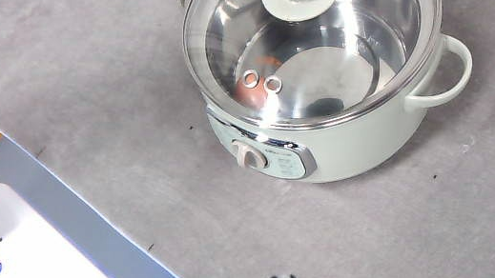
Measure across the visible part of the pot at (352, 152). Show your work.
Real span: about 24.4 cm
Edges: (195, 79), (468, 79)
Span in pixels = 468 - 195 = 273 px
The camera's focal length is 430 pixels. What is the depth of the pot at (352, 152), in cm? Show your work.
Distance = focal length * real span / span in pixels = 430 * 24.4 / 273 = 38.4 cm
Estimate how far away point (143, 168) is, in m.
0.537
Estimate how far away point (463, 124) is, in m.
0.482
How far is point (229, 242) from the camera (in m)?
0.485
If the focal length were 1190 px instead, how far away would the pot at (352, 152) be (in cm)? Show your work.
Distance = focal length * real span / span in pixels = 1190 * 24.4 / 273 = 106.4 cm
